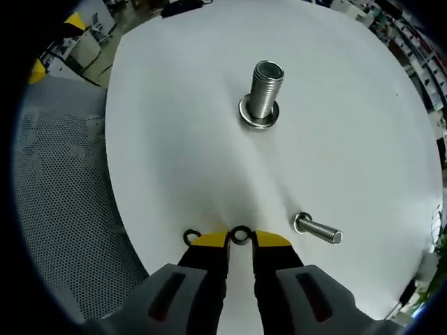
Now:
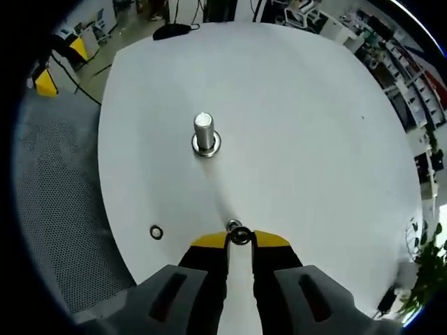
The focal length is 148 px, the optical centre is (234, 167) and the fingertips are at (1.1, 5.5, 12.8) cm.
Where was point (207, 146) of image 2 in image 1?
[263, 115]
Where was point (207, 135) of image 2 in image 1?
[267, 97]
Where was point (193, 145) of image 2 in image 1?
[240, 113]
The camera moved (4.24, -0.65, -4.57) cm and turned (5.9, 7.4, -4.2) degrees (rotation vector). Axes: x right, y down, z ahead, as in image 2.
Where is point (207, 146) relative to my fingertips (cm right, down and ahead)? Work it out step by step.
In image 1: (263, 115)
Lens distortion: small
Corrected for the turn = (263, 115) rotated by (-5.9, -7.4, 4.2) degrees = (246, 134)
Parallax in x = 246 − 207 = 39 px
Pixels from centre = 246 − 234 = 12 px
Depth = (focal length × move right − pixels from centre × move ahead) / parallax = (148 × 4.24 − 12 × (-4.57)) / 39 = (627.52 − (-54.84)) / 39 = 682.36 / 39 = 17.5 cm
Right of the camera = (x − centre x) × depth / focal length = (207 − 234) × 17.5 / 148 = -3.2 cm
Down from the camera = (y − centre y) × depth / focal length = (146 − 167) × 17.5 / 148 = -2.5 cm
From the fingertips = (right, down, depth) − fingertips = (-3.2, -2.5, 17.5) − (1.1, 5.5, 12.8) = (-4.3, -8.0, 4.7) cm
Between the fingers? no
